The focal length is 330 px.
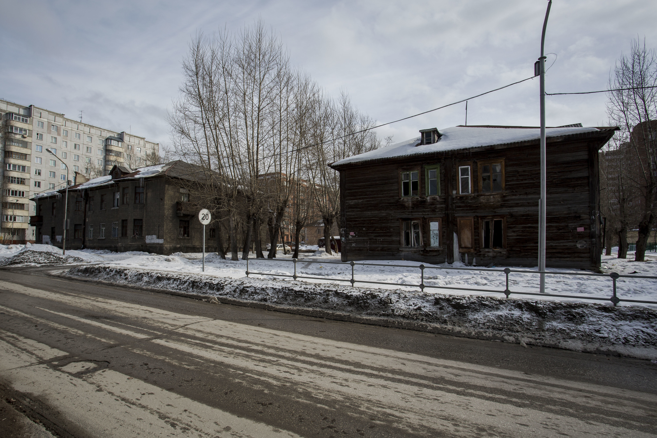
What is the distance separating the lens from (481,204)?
1802 centimetres

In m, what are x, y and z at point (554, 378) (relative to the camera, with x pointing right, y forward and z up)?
(3.01, 4.43, -2.12)

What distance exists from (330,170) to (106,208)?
24.4m

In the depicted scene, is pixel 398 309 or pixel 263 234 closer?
pixel 398 309

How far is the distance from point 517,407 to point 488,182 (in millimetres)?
16547

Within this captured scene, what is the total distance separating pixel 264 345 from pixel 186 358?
124 cm

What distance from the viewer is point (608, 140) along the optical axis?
1573 centimetres

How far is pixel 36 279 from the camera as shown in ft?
47.3

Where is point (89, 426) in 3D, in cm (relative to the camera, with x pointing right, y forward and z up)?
(-224, 312, -194)

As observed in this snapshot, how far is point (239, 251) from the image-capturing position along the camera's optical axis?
35375mm

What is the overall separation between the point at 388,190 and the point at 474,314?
13.5 m

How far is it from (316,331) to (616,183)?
116 feet

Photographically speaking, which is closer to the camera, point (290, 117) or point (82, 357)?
point (82, 357)

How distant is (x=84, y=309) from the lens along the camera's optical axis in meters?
8.23

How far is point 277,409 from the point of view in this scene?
339cm

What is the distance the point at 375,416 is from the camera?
3.29 metres

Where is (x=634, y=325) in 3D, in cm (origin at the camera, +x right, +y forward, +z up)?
(570, 620, -198)

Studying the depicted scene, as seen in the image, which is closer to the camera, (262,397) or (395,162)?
(262,397)

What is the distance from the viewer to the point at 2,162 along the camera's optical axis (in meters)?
60.4

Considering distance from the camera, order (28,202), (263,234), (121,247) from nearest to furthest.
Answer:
(121,247), (263,234), (28,202)

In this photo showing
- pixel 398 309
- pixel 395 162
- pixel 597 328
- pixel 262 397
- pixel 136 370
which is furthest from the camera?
pixel 395 162

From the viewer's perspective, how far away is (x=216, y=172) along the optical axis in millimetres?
21297

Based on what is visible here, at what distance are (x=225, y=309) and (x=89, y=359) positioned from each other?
418 centimetres
